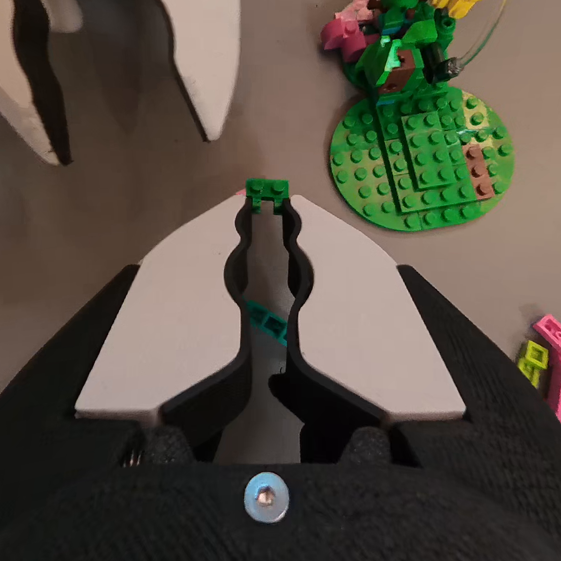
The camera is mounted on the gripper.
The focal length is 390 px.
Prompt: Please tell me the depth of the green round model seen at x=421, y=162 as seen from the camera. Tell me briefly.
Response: Approximately 15.7cm.

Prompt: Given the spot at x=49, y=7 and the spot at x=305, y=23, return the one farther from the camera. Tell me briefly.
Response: Probably the spot at x=305, y=23.

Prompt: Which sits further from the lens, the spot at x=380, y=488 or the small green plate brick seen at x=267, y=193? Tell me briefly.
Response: It would be the small green plate brick seen at x=267, y=193.

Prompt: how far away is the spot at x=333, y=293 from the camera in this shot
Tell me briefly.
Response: About 8.9cm.

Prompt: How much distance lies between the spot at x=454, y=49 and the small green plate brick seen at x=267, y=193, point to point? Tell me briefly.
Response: About 12.2cm apart.

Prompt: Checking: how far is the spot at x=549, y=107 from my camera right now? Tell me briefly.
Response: 17.2cm from the camera.

